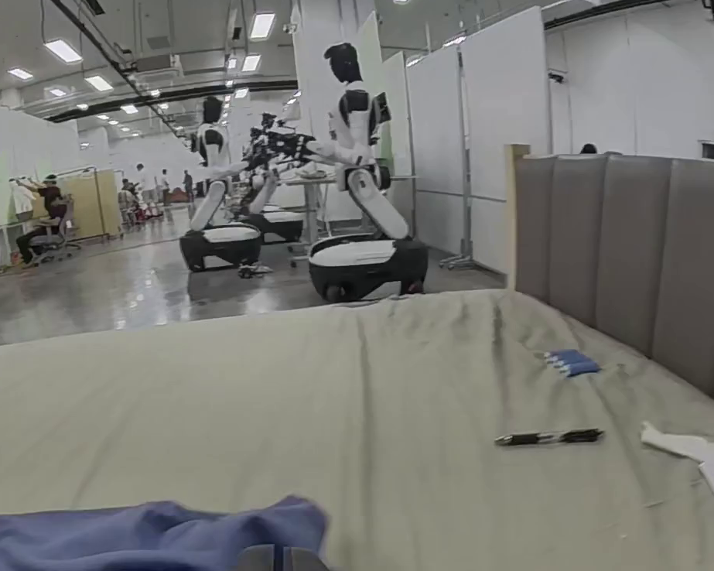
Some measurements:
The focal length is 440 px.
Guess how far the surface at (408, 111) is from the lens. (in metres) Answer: 4.159 metres
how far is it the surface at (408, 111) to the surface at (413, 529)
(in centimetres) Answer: 429.4 centimetres
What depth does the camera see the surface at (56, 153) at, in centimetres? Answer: 635.9 centimetres
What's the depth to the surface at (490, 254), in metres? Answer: 3.215 metres
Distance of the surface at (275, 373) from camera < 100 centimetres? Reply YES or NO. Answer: YES
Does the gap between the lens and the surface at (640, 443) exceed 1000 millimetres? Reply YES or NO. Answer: NO
